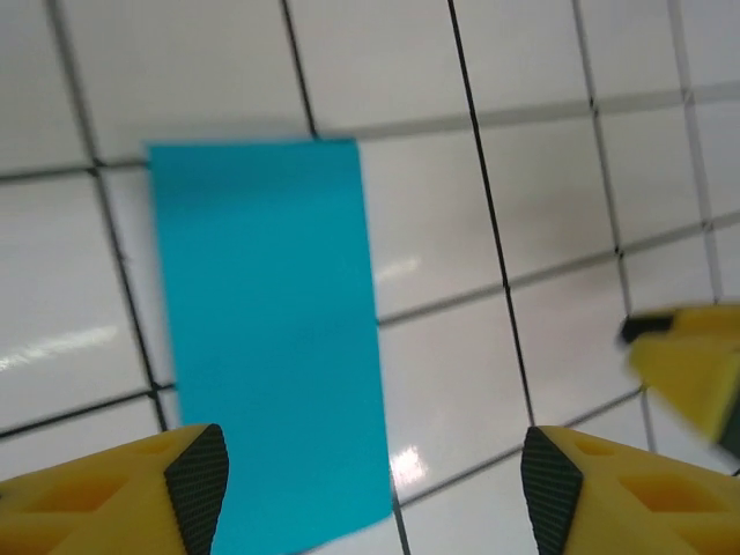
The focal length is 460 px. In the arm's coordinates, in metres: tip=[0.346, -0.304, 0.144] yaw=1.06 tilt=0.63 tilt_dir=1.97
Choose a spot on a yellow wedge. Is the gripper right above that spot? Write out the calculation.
Yellow wedge: at (694, 371)
Where the gripper would land: (257, 358)
Gap right in the image ≈ 0.128 m
Gap up in the image ≈ 0.003 m
Image right, in the arm's axes = (cos(yaw), sin(yaw)) = (cos(1.06), sin(1.06)) = (0.489, 0.872)
Image up, in the arm's axes = (-sin(yaw), cos(yaw)) = (-0.872, 0.489)
Move = gap right · image right + gap up · image up = 0.128 · (0.489, 0.872) + 0.003 · (-0.872, 0.489) = (0.060, 0.113) m
New position = tip + move = (0.346, -0.304) + (0.060, 0.113) = (0.406, -0.191) m
Length of the move = √(0.060² + 0.113²) = 0.128 m
Lined up (within 0.02 m)? 0.128 ≥ 0.02, so no
